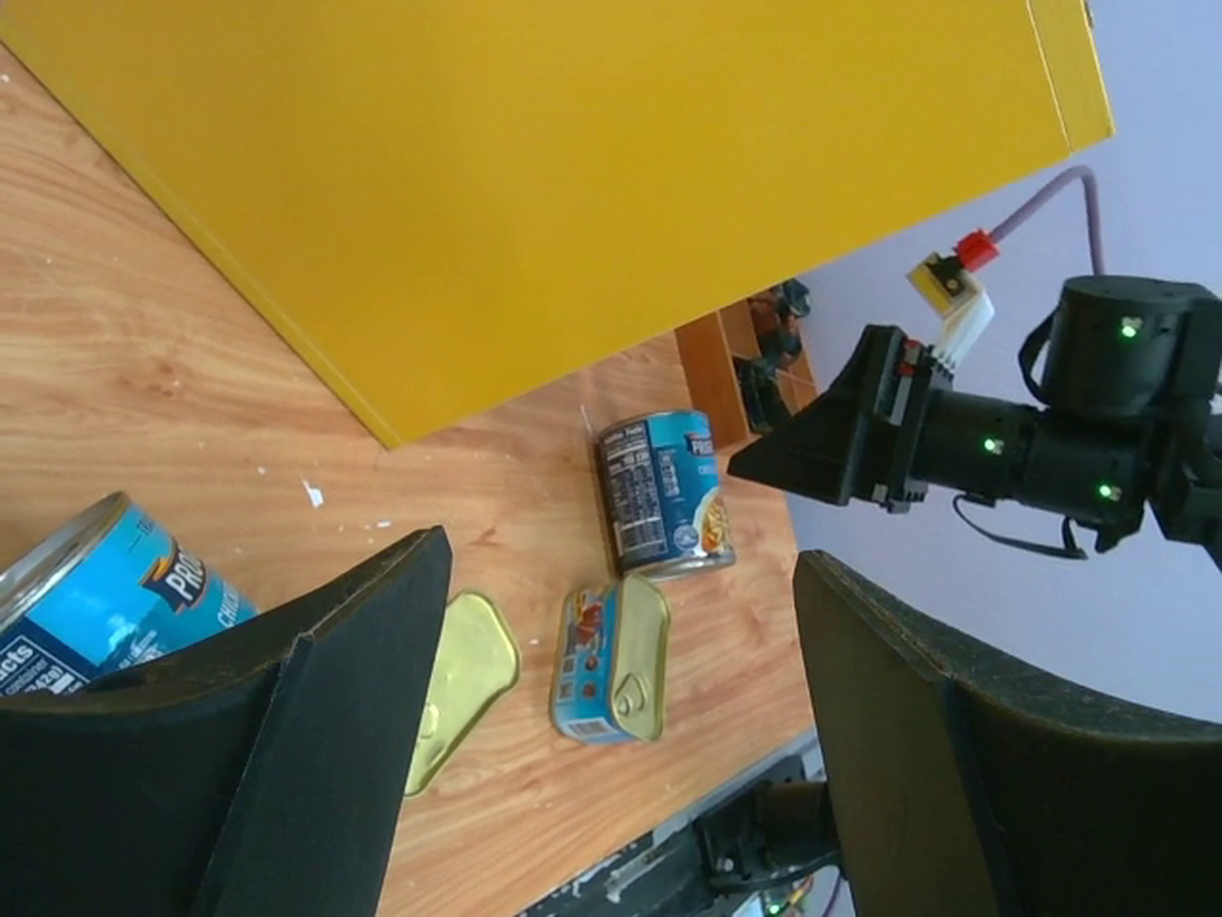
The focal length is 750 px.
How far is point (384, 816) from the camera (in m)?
0.12
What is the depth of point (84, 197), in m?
0.31
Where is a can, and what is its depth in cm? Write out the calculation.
Location: (669, 520)
Endpoints: (647, 414), (678, 576)
Apparent size = √((678 − 647)² + (576 − 414)²) = 165 px
True size ≈ 11.5 cm
Depth = focal length × true size ÷ apparent size = 750 × 11.5 ÷ 165 = 52.3 cm
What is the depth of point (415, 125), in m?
0.28
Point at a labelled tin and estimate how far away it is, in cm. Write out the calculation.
Location: (608, 688)
Endpoints: (606, 741), (615, 583)
Apparent size = √((615 − 606)² + (741 − 583)²) = 158 px
True size ≈ 9.5 cm
Depth = focal length × true size ÷ apparent size = 750 × 9.5 ÷ 158 = 45.1 cm
